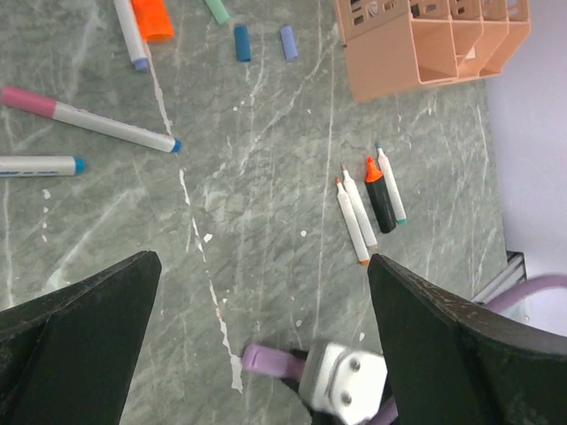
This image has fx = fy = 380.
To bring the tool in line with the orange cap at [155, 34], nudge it left.
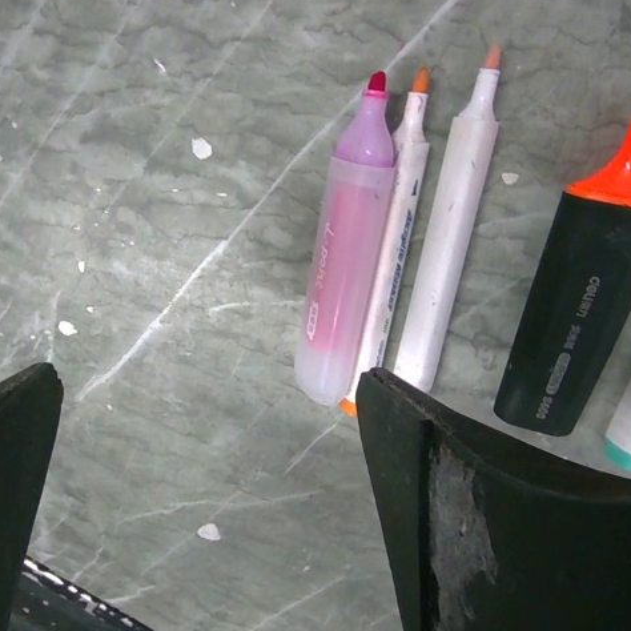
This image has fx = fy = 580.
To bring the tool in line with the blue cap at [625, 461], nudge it right.
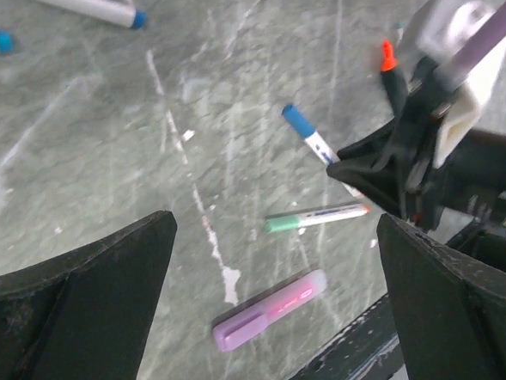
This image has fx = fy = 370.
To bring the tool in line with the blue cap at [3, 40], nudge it left.
